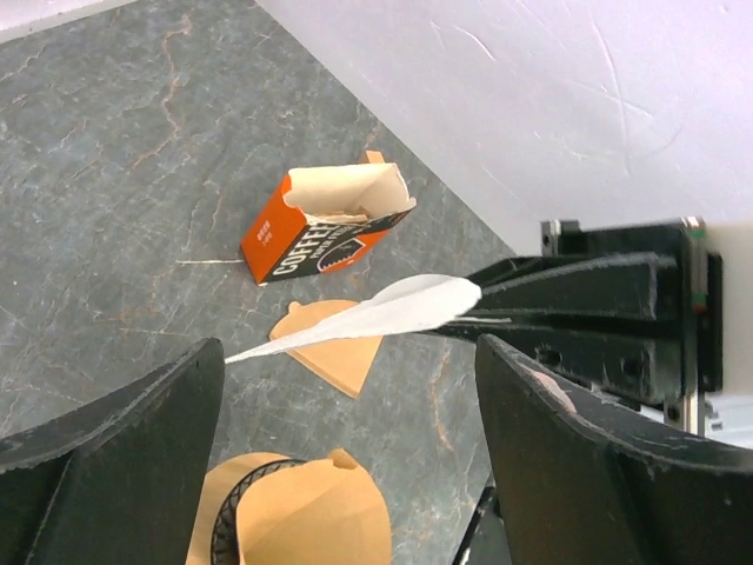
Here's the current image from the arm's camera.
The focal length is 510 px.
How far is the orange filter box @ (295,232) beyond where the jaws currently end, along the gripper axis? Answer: About 24.6 cm, forward only.
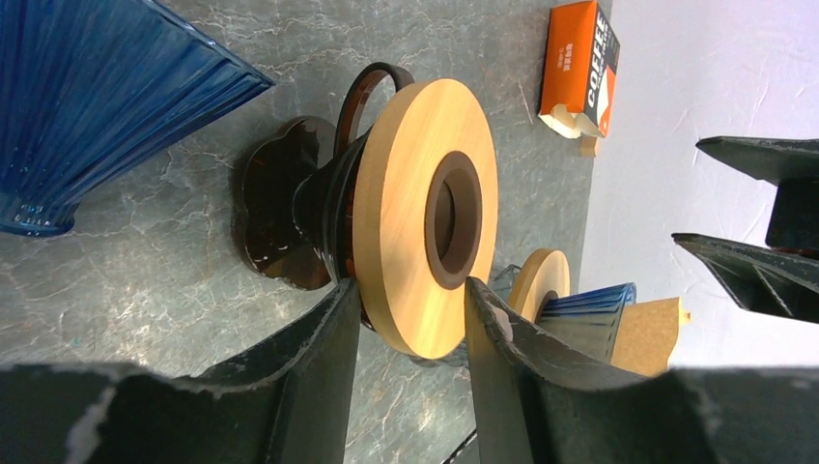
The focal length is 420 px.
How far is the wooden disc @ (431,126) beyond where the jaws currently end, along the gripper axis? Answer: About 5.2 cm, forward only.
